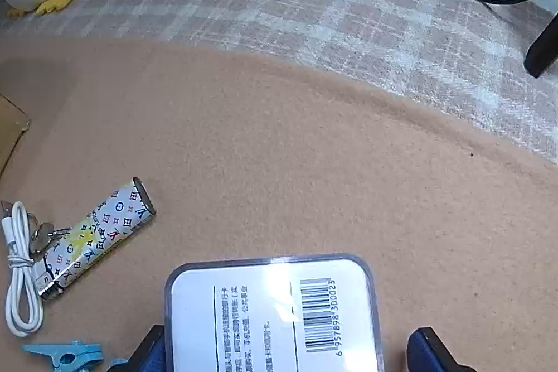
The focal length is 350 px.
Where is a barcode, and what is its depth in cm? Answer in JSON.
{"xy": [318, 293], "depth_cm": 10.9}
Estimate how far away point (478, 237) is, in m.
0.131
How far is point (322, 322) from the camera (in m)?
0.106
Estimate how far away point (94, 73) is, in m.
0.187
